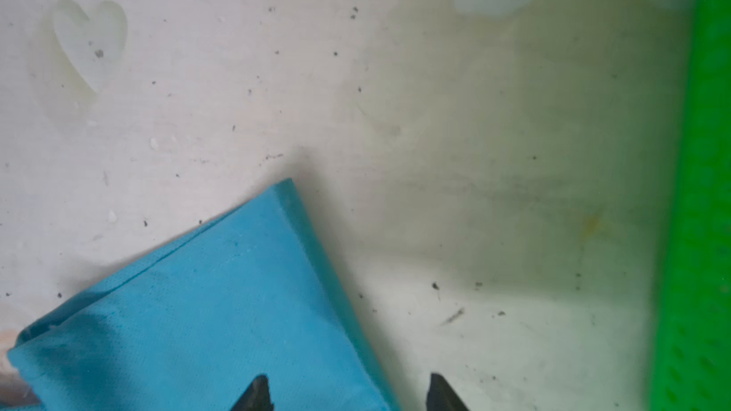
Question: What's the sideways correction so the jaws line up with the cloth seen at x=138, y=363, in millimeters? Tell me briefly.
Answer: Approximately 95 millimetres left.

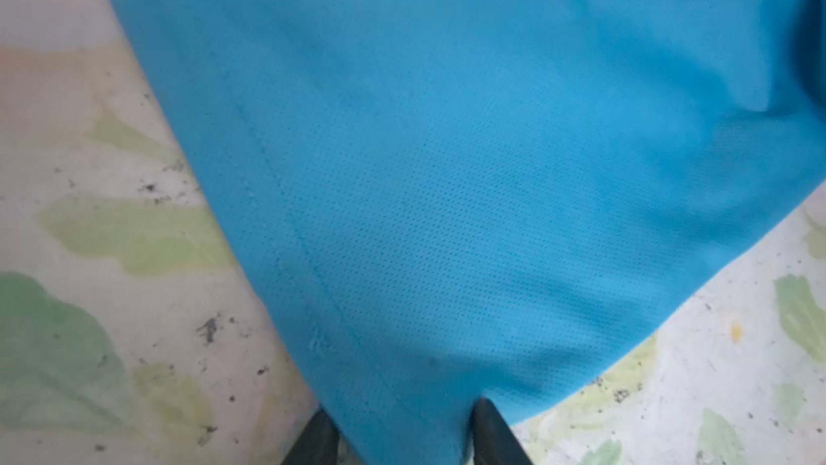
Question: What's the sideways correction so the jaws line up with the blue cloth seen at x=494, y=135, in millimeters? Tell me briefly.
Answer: Approximately 29 millimetres right.

